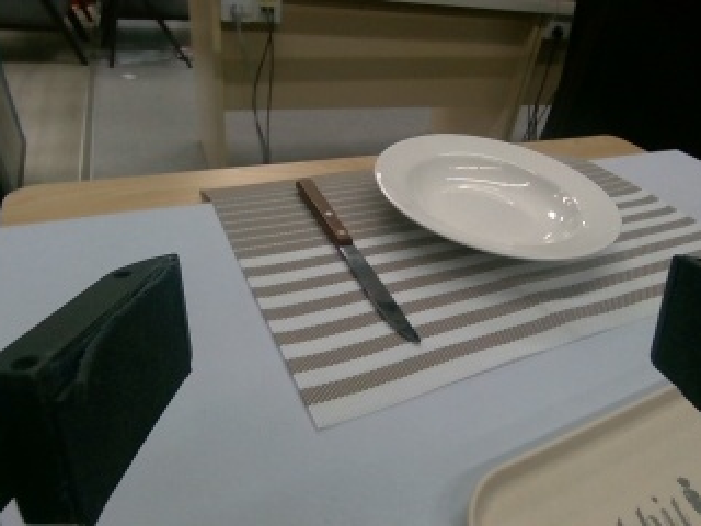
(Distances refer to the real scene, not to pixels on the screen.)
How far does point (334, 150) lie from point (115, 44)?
163.7cm

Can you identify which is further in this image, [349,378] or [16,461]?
[349,378]

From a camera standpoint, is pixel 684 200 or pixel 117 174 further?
pixel 117 174

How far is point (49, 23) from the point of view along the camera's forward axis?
2287 millimetres

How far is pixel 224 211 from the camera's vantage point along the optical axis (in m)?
0.40

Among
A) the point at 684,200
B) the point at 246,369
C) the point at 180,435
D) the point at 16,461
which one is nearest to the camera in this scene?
the point at 16,461

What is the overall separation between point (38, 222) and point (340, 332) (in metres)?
0.24

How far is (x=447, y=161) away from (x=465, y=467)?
314 millimetres

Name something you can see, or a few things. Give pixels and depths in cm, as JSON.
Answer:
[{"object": "knife", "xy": [360, 257], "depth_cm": 35.8}, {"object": "striped placemat", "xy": [476, 307], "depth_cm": 33.1}, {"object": "white deep plate", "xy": [491, 196], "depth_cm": 45.7}, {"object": "beige tray", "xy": [610, 485], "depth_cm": 22.8}]

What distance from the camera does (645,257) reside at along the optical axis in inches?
16.08

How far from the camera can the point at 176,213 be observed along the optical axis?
0.39m

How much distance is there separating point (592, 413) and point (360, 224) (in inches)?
8.79

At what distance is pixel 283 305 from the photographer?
312 mm

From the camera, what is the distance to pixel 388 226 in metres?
0.40

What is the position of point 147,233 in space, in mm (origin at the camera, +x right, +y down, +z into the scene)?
(-151, -22, 362)

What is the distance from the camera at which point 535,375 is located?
0.940ft

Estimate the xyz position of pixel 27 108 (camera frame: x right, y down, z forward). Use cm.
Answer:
(-142.5, -68.3, 214.7)

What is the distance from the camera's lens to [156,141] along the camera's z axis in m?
2.02
